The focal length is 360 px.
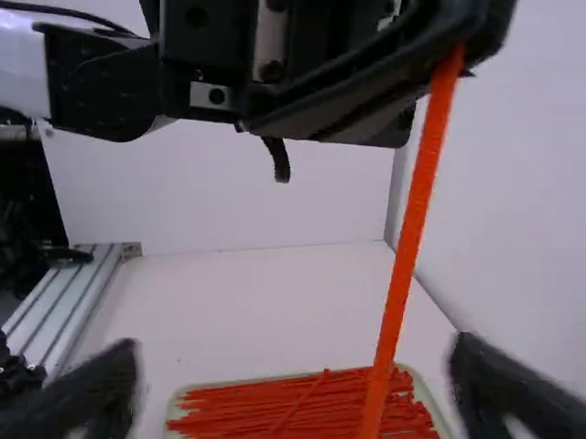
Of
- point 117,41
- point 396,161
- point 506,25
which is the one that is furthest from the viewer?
point 396,161

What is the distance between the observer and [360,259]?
2.893ft

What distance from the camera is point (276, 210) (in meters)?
0.874

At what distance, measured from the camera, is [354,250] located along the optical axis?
923 millimetres

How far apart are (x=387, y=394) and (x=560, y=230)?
329mm

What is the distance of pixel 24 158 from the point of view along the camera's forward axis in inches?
62.81

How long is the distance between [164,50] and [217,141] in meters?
0.681

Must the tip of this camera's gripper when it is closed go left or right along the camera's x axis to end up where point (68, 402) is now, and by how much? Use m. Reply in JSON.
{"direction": "left", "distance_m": 0.043}

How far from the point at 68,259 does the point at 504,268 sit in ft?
2.752

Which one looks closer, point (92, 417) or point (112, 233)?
point (92, 417)

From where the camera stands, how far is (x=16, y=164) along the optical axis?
161.0cm

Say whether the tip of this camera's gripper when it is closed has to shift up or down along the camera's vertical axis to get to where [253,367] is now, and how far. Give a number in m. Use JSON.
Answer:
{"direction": "down", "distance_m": 0.193}

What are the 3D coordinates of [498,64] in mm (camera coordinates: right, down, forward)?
(331, -258, 576)

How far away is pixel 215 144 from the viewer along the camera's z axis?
78.0 cm

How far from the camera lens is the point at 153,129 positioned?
21.2 cm

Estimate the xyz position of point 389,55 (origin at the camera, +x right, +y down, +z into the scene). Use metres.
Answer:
(0.021, -0.037, 0.077)

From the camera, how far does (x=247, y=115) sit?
0.397 feet

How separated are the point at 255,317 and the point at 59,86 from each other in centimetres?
54.4

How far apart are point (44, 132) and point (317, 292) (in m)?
0.642

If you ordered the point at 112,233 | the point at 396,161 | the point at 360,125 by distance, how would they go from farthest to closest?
the point at 396,161 > the point at 112,233 > the point at 360,125

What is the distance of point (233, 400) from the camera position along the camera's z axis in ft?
1.660

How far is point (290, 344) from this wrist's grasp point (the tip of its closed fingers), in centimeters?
54.7

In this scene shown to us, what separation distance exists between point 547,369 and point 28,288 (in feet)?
7.164

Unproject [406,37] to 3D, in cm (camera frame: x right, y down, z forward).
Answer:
(2.3, -3.9, 7.4)

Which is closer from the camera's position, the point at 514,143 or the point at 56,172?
the point at 514,143

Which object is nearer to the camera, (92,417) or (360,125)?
(92,417)

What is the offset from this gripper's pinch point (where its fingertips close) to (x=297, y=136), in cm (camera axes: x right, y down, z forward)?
(0.0, -6.4, 2.5)
